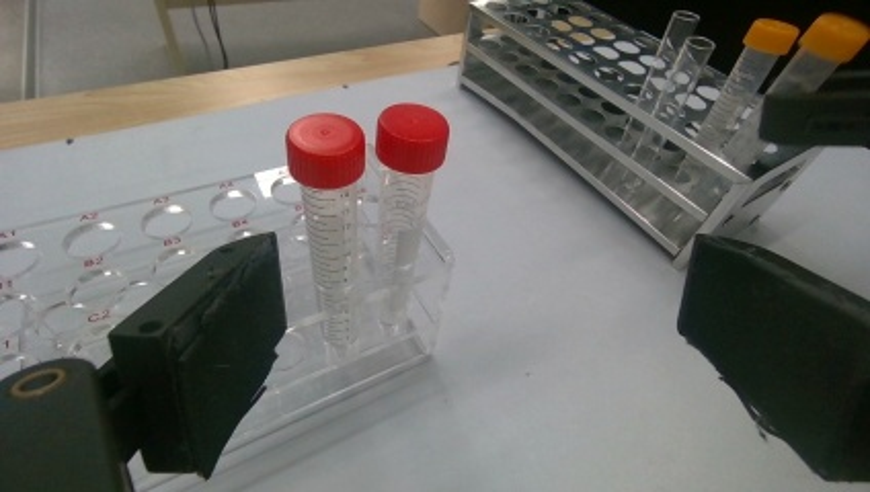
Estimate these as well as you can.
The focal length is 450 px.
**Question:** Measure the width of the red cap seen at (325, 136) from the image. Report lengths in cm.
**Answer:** 1.9

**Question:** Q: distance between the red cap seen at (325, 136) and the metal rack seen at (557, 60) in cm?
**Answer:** 23.5

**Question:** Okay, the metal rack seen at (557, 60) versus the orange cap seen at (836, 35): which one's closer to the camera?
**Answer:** orange cap

